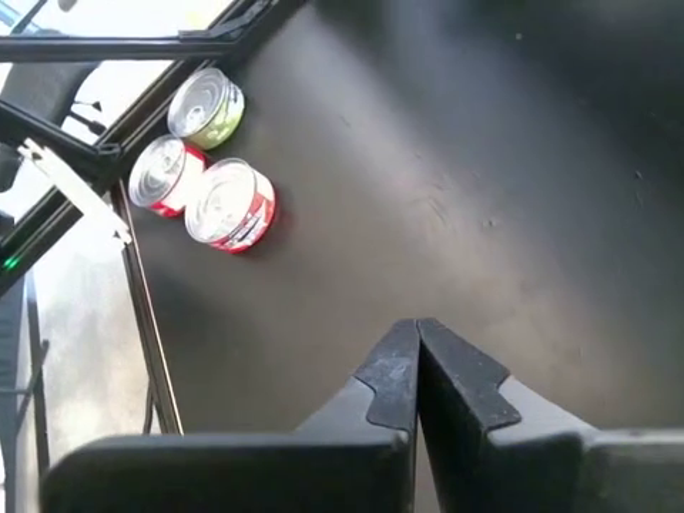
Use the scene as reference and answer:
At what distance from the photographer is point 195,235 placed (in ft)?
1.456

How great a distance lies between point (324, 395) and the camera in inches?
14.02

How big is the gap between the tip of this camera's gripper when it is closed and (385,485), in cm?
7.5

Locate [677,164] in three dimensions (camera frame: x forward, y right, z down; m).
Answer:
(0.274, 0.210, -0.058)

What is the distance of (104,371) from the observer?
1.876 meters

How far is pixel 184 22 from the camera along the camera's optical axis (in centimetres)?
62.2

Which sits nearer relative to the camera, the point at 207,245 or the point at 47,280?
the point at 207,245

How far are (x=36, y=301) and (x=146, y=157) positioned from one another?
2244 mm

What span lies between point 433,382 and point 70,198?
22.97 inches

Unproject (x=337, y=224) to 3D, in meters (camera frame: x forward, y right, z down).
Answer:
(0.405, -0.003, -0.028)

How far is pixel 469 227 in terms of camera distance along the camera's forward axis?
13.24 inches

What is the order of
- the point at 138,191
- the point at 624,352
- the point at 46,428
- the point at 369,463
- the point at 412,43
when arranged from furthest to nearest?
the point at 46,428, the point at 138,191, the point at 412,43, the point at 624,352, the point at 369,463

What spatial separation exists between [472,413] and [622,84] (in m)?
0.335

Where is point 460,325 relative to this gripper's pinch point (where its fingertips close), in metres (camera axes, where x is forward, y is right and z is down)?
(0.208, 0.065, 0.029)

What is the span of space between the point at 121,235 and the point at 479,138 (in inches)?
16.77

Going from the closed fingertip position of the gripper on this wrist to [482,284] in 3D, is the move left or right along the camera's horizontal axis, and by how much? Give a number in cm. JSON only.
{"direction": "right", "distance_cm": 8.0}

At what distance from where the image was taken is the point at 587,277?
282 mm

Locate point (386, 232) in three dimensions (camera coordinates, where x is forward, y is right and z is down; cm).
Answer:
(37.4, 3.7, -1.9)

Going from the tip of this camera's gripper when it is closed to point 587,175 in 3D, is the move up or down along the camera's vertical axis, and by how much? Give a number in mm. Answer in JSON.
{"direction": "up", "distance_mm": 73}

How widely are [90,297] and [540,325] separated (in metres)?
2.200

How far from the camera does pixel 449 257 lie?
1.106 ft

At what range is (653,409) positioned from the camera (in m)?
0.242

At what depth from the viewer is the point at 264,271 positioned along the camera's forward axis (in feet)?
1.416

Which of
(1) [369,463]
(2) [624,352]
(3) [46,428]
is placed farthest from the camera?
(3) [46,428]

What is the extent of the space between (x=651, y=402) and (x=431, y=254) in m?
0.168

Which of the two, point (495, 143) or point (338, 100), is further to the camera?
point (338, 100)

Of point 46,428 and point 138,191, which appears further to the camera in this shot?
point 46,428
